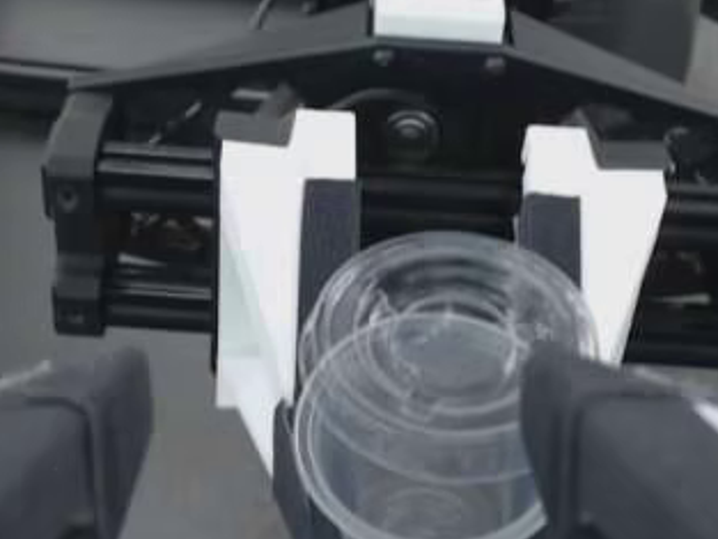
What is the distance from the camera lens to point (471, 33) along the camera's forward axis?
0.954 ft

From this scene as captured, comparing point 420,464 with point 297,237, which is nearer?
point 420,464

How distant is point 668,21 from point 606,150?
30.5cm

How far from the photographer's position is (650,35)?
0.566m

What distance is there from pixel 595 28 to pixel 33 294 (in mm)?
232

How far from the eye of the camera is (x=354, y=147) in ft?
0.913

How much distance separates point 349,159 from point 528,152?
0.035m

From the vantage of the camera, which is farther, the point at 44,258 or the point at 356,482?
the point at 44,258

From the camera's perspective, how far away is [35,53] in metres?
0.722

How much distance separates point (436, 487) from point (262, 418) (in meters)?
0.053

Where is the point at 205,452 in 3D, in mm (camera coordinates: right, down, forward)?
(-50, 59, 468)

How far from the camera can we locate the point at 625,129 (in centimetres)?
29.5

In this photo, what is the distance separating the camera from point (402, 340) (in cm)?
21.9

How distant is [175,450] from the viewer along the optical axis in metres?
0.468

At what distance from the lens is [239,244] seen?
0.864ft

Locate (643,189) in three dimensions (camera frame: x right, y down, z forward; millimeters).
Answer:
(52, -15, 274)

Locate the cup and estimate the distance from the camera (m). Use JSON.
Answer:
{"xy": [427, 430], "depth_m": 0.212}

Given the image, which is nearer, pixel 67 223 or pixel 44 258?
pixel 67 223
